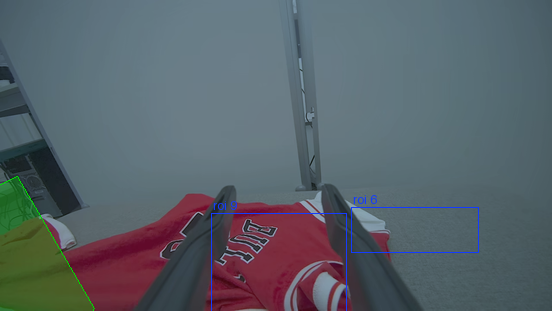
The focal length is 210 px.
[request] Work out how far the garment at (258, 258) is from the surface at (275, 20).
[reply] around 609 mm
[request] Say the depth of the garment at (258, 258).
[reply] around 243 mm
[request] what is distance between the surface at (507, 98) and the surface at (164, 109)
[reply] around 1007 mm
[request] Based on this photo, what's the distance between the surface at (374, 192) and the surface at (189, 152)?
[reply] around 611 mm
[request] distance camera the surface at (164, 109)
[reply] around 703 mm
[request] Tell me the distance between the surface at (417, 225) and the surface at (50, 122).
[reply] around 1187 mm
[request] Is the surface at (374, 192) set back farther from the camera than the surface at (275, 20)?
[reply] nope
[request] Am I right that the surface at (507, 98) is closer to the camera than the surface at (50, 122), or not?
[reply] yep
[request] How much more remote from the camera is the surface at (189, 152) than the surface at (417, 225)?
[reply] around 453 mm
